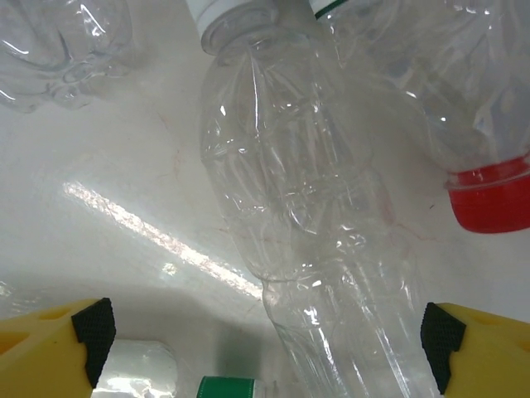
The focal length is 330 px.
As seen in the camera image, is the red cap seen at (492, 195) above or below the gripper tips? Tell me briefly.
The red cap seen at (492, 195) appears above the gripper tips in the camera image.
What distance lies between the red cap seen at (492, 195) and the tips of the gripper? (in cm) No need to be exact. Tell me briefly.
Roughly 9 cm.
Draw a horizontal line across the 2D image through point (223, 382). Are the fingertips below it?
No.
